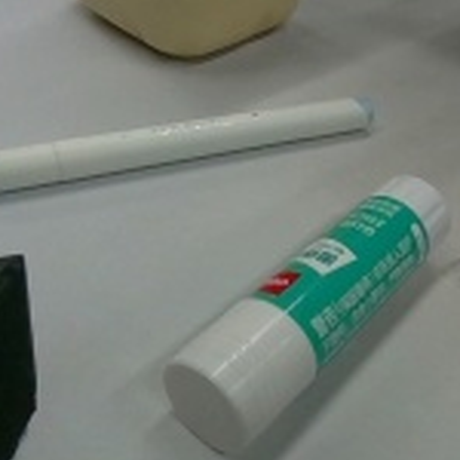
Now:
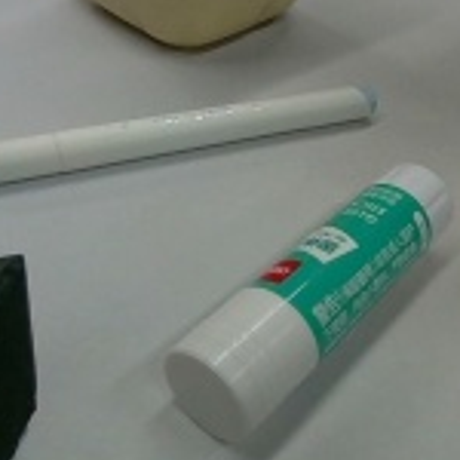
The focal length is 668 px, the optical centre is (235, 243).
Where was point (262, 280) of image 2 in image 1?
[261, 292]
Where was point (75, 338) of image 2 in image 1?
[73, 348]
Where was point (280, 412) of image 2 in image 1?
[278, 423]
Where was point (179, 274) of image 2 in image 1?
[177, 284]
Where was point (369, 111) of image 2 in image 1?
[367, 123]
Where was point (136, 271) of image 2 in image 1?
[135, 281]
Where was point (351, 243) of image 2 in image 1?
[349, 256]
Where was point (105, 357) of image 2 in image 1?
[104, 367]
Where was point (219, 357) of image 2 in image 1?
[218, 368]
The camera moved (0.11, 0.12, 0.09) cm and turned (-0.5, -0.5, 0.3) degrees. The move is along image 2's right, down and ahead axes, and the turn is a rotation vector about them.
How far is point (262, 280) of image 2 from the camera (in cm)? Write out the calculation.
In image 1: (261, 292)
Lens distortion: small
Without the rotation = (261, 292) rotated by (0.5, 0.5, -0.3) degrees = (267, 286)
Shift in y = 286 - 280 = 6 px, too small to triangulate
Estimated depth ≈ 16.1 cm
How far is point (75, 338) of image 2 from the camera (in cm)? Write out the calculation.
In image 1: (73, 348)
Lens distortion: small
Without the rotation = (73, 348) rotated by (0.5, 0.5, -0.3) degrees = (80, 343)
Shift in x = 80 - 75 = 5 px, too small to triangulate
Estimated depth ≈ 17.1 cm
